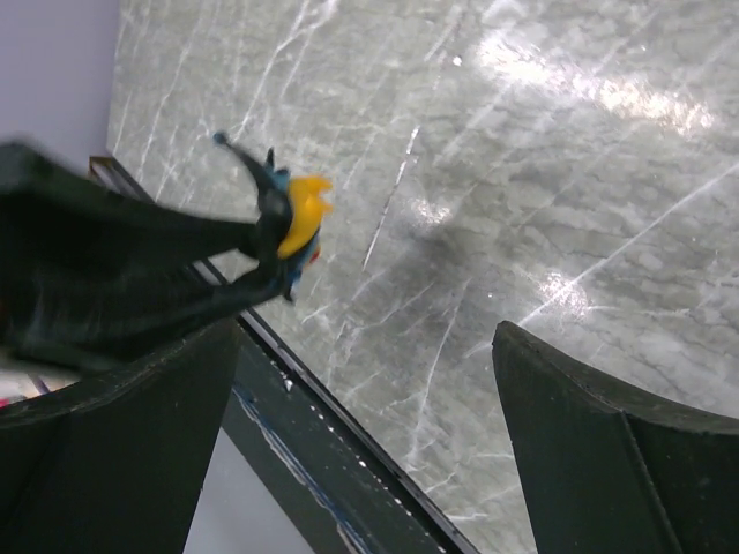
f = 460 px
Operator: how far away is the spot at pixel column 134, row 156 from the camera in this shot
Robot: Estimated at 56.9 centimeters.
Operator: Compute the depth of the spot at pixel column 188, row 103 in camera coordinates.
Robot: Approximately 46.7 centimeters.
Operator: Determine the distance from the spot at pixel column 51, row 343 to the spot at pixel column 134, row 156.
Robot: I get 50.3 centimeters.
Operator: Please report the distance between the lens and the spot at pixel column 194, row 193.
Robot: Depth: 47.8 centimeters.
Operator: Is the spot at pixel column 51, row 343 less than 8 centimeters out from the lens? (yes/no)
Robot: no
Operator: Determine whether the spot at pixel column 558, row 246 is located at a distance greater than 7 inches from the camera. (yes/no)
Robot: yes
